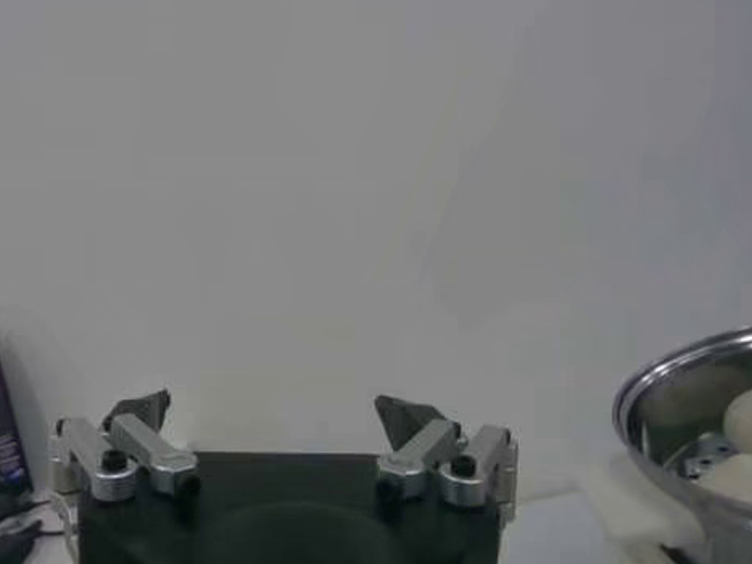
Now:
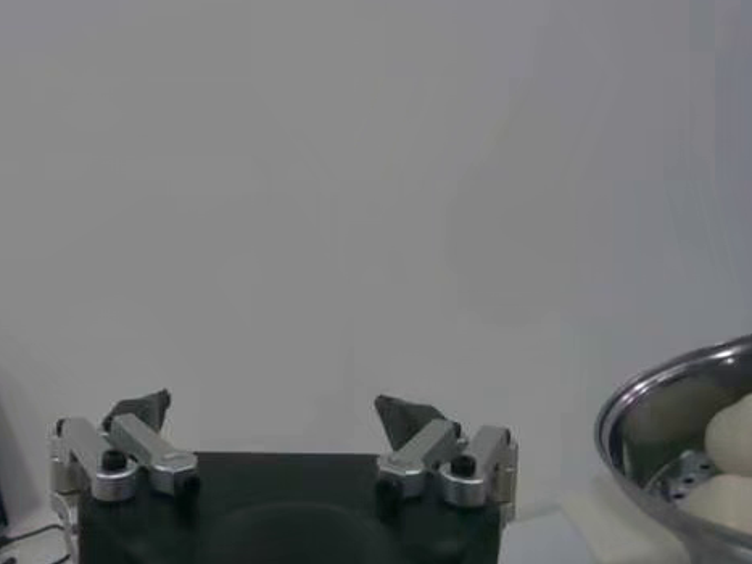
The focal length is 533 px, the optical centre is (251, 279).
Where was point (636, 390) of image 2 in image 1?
[657, 372]
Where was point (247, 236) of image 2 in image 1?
[269, 214]
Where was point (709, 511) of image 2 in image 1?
[726, 488]
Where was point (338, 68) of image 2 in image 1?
[364, 46]
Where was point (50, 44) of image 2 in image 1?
[75, 20]
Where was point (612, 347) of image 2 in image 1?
[633, 330]
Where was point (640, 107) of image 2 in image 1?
[672, 87]
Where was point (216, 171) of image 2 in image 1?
[239, 149]
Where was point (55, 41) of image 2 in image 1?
[80, 17]
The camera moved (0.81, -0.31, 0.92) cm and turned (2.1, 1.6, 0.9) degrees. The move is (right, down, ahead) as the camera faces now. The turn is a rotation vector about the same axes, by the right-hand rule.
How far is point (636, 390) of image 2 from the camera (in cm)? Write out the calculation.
Match in image 1: (657, 372)
Lens distortion: small
With the camera's turn undone = (657, 372) rotated by (-2.1, -1.6, -0.9) degrees = (638, 384)
Shift in y = 384 - 390 = -6 px, too small to triangulate
Estimated depth ≈ 43.9 cm
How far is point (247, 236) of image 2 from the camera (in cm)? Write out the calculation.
Match in image 1: (269, 214)
Lens distortion: small
With the camera's turn undone = (269, 214) rotated by (-2.1, -1.6, -0.9) degrees = (253, 234)
Shift in x = 253 - 247 = 6 px, too small to triangulate
Estimated depth ≈ 71.9 cm
